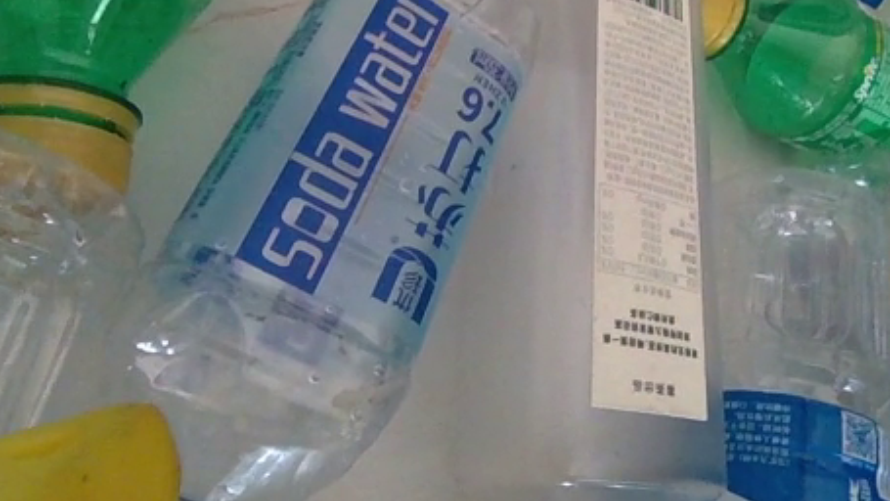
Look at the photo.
Question: If the image were flipped horizontally, which would be further left, the Pocari Sweat bottle at (838, 470) or the frosted bottle at (607, 274)?
Answer: The Pocari Sweat bottle

Question: Suppose the Pocari Sweat bottle at (838, 470) is moved to where the frosted bottle at (607, 274) now sits. Which way does it go in the image, left or right?
Answer: Left

